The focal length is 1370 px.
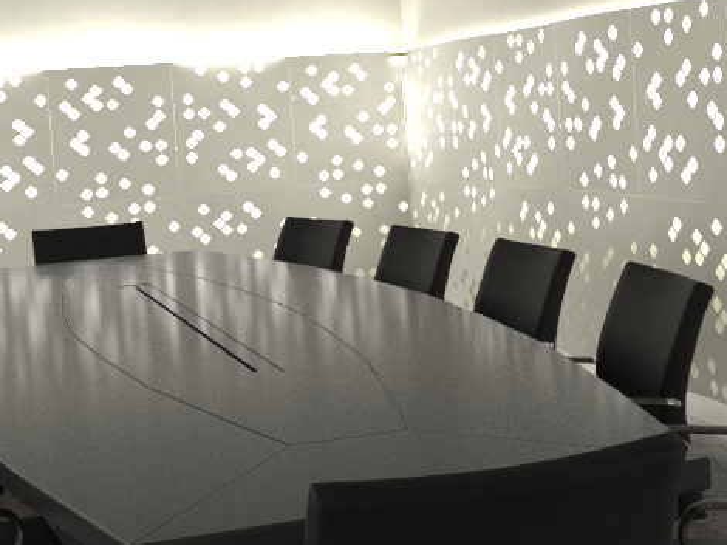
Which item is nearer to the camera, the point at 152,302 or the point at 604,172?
the point at 152,302

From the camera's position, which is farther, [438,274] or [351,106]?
[351,106]

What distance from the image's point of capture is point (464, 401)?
2.17 meters

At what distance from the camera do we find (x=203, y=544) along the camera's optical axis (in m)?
1.57

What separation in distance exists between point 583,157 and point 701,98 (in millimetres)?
879

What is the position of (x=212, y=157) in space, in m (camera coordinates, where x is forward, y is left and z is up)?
(6.71, 0.74, 0.57)

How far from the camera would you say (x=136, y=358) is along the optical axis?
2.75 metres

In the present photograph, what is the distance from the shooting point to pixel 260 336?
292 cm

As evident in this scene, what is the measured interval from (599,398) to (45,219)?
477cm

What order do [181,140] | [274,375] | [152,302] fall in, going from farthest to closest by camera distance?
[181,140] → [152,302] → [274,375]

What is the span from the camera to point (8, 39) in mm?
6499

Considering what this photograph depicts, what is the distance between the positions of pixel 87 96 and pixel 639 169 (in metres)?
3.02

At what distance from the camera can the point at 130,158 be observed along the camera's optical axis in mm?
6605

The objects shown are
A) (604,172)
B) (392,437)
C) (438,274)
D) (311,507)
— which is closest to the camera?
(311,507)

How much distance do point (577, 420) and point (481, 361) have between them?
501 millimetres

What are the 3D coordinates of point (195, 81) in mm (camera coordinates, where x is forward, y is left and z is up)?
(6665, 824, 937)

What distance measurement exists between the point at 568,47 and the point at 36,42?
2749mm

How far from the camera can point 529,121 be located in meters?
5.57

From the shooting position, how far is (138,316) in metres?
3.34

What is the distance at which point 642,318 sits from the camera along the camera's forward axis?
2.86m

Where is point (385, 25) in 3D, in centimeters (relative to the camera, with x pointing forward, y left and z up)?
(707, -12, 129)

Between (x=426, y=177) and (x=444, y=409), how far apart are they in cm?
466

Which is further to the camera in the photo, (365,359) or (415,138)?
(415,138)
